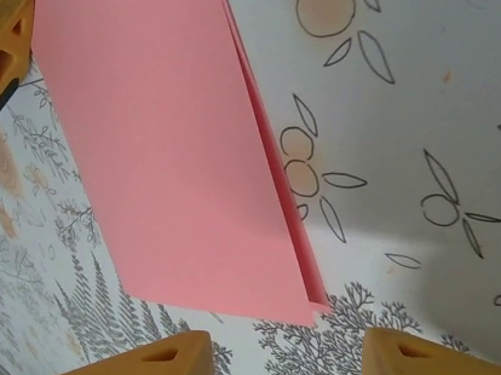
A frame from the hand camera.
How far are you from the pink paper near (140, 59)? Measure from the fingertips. 3.3 inches.
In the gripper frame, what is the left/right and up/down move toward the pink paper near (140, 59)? Left: 1.5 inches, up: 1.8 inches.
